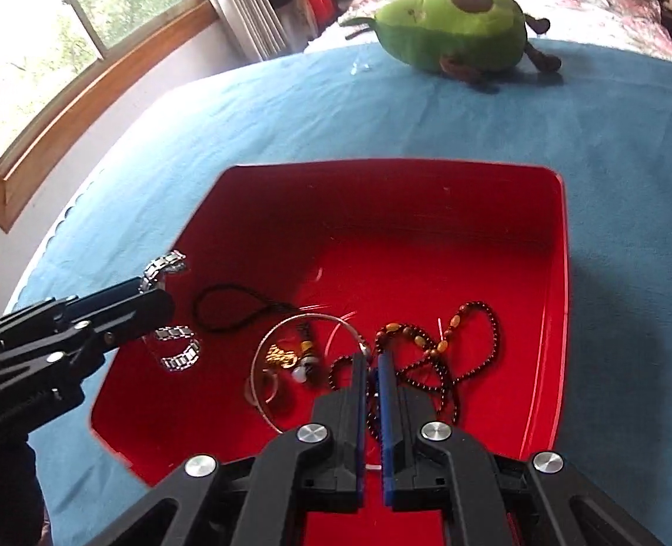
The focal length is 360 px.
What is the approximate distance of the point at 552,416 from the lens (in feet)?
0.369

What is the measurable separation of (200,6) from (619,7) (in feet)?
7.137

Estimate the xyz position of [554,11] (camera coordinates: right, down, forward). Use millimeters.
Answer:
(948, -1190, 1078)

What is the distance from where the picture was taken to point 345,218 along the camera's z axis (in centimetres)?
27.2

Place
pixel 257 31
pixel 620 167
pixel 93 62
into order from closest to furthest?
pixel 620 167
pixel 93 62
pixel 257 31

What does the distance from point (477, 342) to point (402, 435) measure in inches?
5.51

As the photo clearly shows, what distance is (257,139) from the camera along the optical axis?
42.0cm

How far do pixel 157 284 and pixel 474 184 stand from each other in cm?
18.6

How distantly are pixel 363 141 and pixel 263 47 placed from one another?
1.799 meters

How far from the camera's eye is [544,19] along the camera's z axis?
1.041ft

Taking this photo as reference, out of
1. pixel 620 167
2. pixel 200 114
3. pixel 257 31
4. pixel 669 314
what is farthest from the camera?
pixel 257 31

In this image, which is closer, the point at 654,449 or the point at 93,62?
the point at 654,449

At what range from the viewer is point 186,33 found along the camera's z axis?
4.597 ft

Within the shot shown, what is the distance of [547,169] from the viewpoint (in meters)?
0.166

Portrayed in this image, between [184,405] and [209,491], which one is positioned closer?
[209,491]

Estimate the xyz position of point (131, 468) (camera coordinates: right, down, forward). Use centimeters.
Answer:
(-12.0, 11.1, 16.1)

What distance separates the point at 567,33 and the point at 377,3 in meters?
1.104

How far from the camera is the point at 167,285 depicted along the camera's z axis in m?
0.242

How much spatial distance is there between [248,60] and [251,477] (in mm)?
2106

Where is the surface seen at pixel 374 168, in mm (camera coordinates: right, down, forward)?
(24, -67, 225)

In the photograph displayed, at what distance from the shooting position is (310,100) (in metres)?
0.435

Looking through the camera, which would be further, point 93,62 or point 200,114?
point 93,62

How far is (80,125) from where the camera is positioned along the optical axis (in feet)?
3.610
